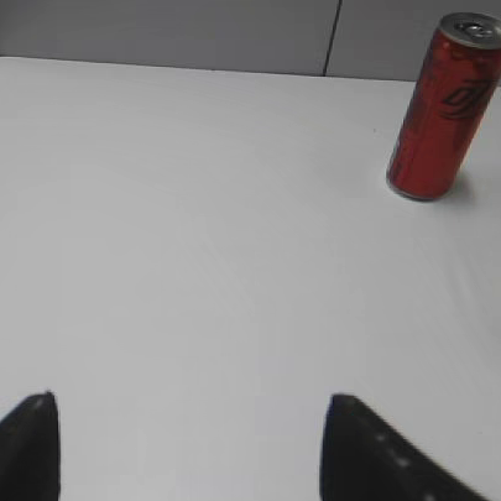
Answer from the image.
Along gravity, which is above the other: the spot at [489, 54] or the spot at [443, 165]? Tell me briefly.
The spot at [489, 54] is higher.
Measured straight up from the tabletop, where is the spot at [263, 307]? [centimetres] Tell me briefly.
Its height is 0.0 centimeters.
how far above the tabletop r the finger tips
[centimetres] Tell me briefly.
The drop is 23.8 centimeters.
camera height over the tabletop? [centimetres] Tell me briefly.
The camera is at 34.9 centimeters.
